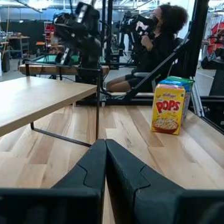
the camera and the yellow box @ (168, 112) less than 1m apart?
yes

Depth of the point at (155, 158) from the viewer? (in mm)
450mm

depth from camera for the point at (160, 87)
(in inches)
21.3in

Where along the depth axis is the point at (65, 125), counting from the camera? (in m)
0.575m

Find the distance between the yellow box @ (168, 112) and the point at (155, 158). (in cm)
15.3cm

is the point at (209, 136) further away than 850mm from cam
no

